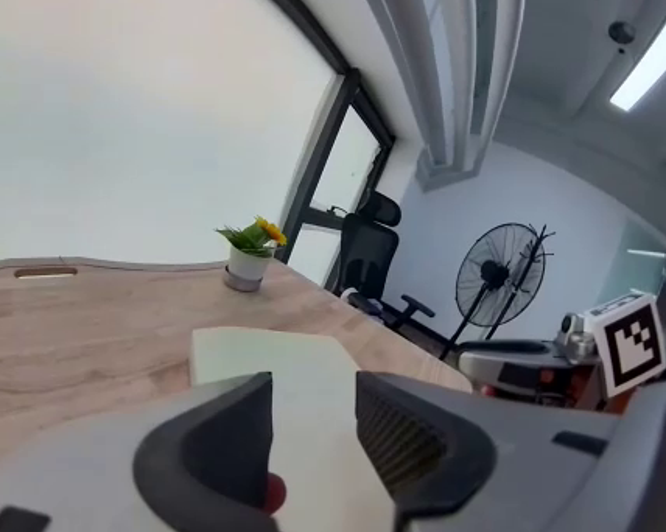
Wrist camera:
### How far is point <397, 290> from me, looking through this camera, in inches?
The range from the camera to point <397, 290> is 119.7 in.

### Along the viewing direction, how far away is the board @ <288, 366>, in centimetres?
The range from the camera to the board @ <288, 366> is 29.8 cm.

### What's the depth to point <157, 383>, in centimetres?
Relative to the camera, point <157, 383> sits at a depth of 22.9 cm.

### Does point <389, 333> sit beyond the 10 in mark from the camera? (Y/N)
Y

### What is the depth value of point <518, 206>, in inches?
Point <518, 206> sits 93.6 in from the camera.

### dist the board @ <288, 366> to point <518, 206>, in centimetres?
A straight line from the board @ <288, 366> to point <518, 206> would be 319.8 cm long.

